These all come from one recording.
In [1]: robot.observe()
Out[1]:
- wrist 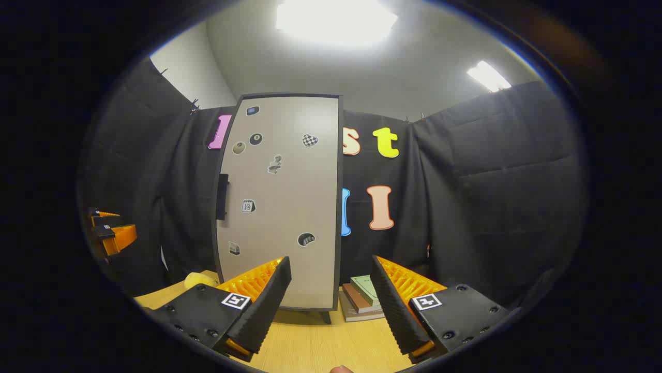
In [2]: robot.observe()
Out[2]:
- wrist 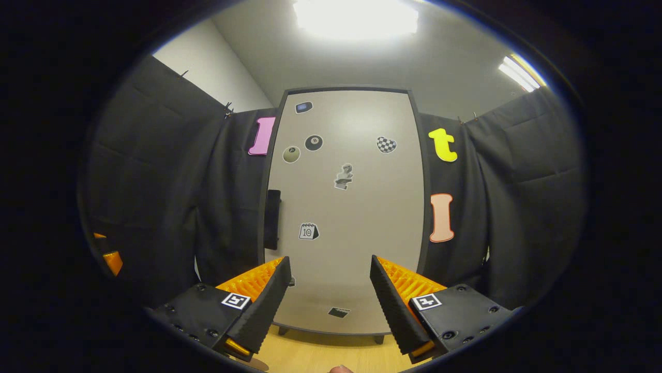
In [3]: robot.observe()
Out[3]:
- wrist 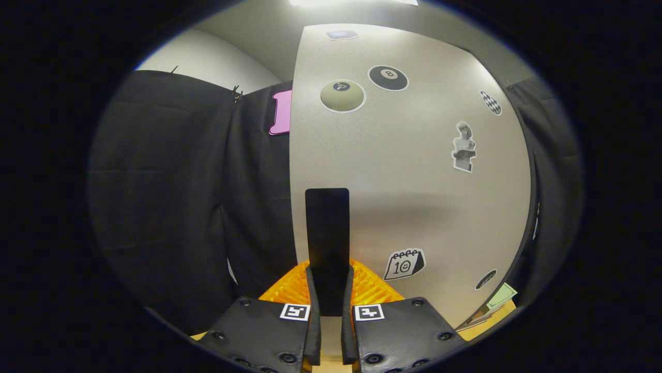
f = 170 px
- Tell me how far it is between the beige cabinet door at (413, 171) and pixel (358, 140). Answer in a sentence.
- The actual distance between the beige cabinet door at (413, 171) and pixel (358, 140) is close to 58 millimeters.
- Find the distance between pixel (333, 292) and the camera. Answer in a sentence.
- From the lens, pixel (333, 292) is about 110 millimeters away.
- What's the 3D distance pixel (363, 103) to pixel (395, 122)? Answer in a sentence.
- Pixel (363, 103) and pixel (395, 122) are 36 millimeters apart.
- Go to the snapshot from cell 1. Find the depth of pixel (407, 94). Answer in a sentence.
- The range from the camera to pixel (407, 94) is 2007 millimeters.
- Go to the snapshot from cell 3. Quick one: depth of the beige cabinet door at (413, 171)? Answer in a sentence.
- The estimated depth of the beige cabinet door at (413, 171) from the camera is 132 millimeters.
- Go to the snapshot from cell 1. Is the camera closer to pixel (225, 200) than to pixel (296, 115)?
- yes
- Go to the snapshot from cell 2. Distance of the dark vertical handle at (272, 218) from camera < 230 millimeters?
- no
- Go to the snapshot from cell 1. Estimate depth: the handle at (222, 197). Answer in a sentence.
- The camera is separated from the handle at (222, 197) by 384 millimeters.
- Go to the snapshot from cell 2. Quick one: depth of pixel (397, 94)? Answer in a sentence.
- Along the camera's viewing axis, pixel (397, 94) is 363 millimeters out.
